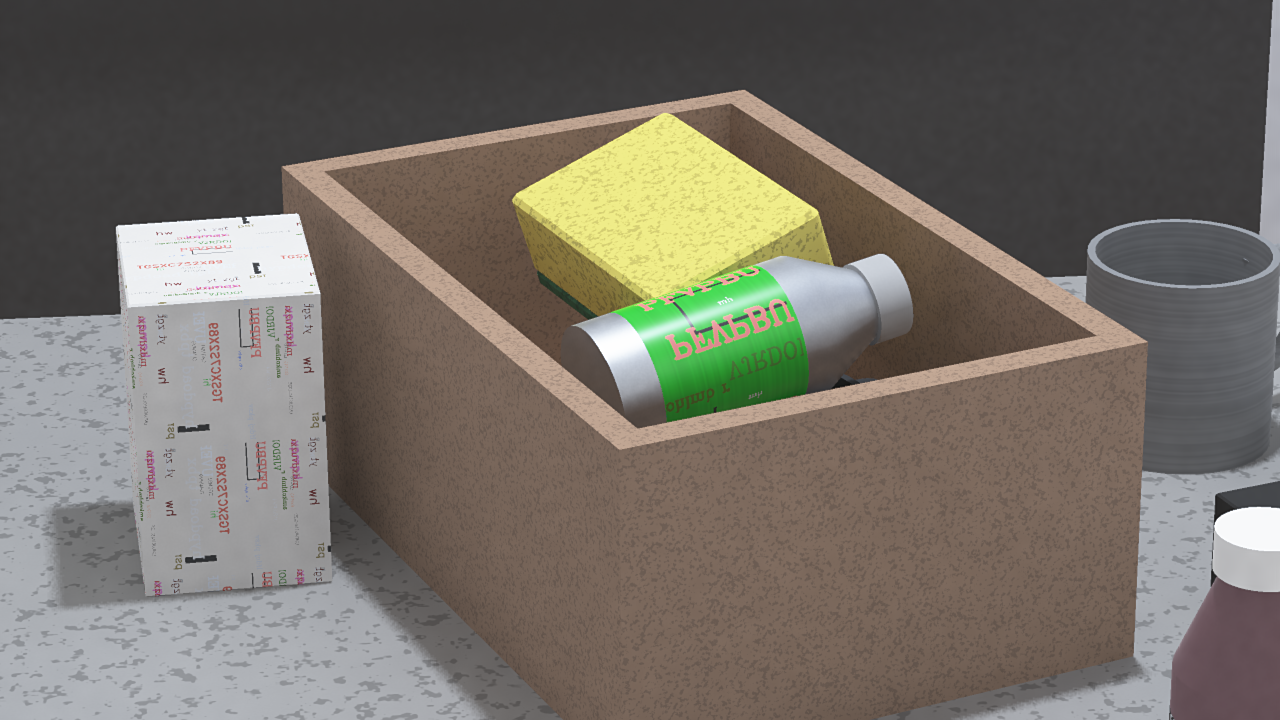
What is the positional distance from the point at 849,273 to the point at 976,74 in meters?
0.680

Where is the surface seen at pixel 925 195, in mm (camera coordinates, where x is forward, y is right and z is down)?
(2069, 150, -86)

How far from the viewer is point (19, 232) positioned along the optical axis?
2.032 metres

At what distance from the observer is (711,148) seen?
1.467m

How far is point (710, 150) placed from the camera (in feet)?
4.810

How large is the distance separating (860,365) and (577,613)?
0.236 m

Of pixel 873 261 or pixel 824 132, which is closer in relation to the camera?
pixel 873 261

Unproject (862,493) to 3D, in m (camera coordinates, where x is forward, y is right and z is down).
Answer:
(1.313, 0.074, 0.044)

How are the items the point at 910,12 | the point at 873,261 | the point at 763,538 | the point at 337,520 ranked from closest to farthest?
the point at 763,538 < the point at 873,261 < the point at 337,520 < the point at 910,12

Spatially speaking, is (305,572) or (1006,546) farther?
(305,572)

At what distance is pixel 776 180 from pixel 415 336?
8.00 inches

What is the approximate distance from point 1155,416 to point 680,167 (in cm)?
21.7

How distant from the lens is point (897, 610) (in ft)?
4.386

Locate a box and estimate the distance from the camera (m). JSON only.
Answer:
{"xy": [225, 404], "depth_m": 1.416}

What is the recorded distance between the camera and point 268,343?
1410 millimetres

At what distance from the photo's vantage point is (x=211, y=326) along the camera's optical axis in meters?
1.403

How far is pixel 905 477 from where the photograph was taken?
51.91 inches

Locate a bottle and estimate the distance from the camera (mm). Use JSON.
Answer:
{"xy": [738, 338], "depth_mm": 1350}

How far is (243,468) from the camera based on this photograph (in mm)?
1426
